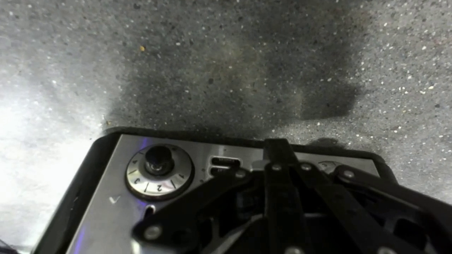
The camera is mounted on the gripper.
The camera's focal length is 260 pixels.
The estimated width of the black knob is 0.020 m.
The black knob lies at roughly 0.186 m from the camera.
